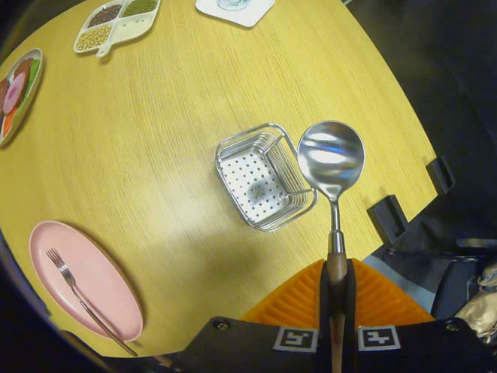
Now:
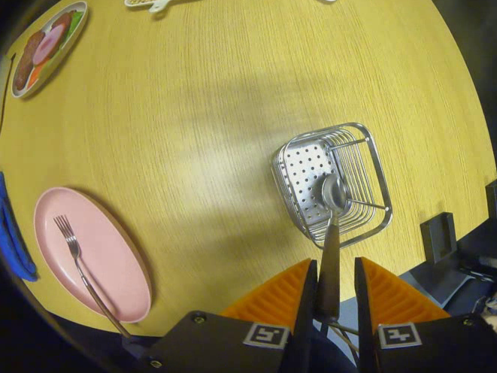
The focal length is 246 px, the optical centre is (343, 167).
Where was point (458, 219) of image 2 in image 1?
[403, 200]
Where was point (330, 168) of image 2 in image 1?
[267, 170]
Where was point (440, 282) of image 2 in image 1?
[428, 273]
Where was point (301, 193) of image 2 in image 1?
[246, 195]
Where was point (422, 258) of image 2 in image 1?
[378, 241]
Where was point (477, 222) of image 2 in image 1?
[425, 200]
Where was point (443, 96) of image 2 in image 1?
[364, 93]
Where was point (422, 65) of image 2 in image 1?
[339, 69]
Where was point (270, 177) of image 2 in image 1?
[217, 186]
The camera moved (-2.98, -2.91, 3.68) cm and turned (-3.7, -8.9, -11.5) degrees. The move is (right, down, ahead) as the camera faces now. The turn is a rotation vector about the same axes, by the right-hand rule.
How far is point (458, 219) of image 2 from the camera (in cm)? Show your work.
In image 1: (403, 200)
Lens distortion: too large to triangulate
Depth: about 37.5 cm
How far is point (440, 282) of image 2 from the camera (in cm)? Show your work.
In image 1: (428, 273)
Lens distortion: too large to triangulate
Depth: about 125.9 cm
